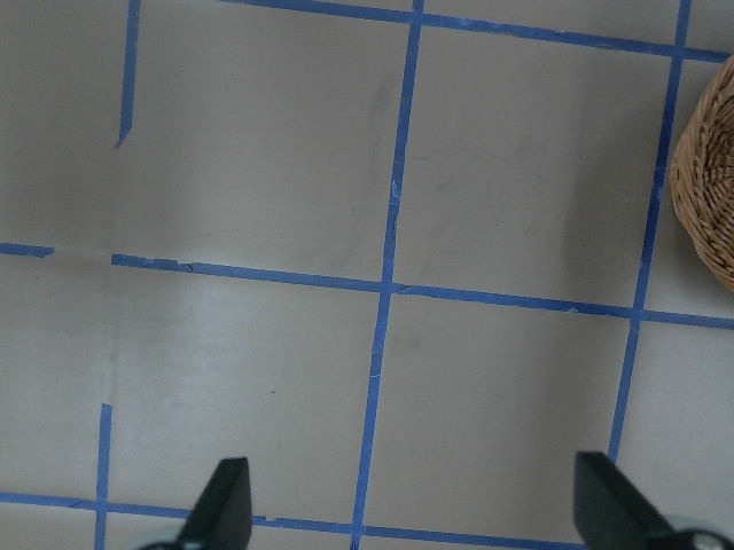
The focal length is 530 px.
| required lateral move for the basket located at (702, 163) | right |
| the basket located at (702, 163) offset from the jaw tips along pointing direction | 0.264 metres |
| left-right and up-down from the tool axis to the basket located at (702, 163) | right: 0.247 metres and up: 0.122 metres |
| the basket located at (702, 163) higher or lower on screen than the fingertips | higher |
